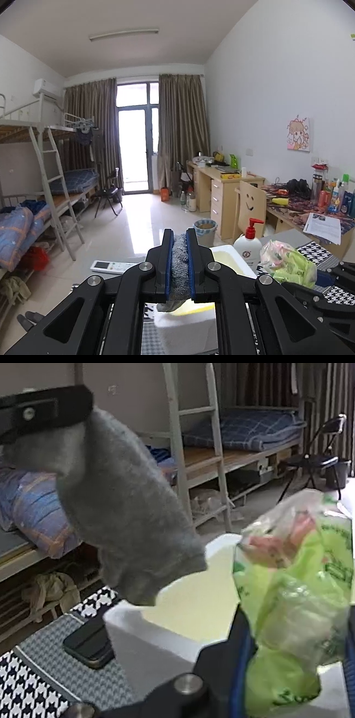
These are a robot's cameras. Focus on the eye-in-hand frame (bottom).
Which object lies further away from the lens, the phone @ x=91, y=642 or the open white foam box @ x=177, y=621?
the phone
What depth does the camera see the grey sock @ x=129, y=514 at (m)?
0.207 m
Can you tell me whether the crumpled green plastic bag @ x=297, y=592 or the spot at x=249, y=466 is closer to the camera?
the crumpled green plastic bag @ x=297, y=592
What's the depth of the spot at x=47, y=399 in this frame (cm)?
14.8 cm
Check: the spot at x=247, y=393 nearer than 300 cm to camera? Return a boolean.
false
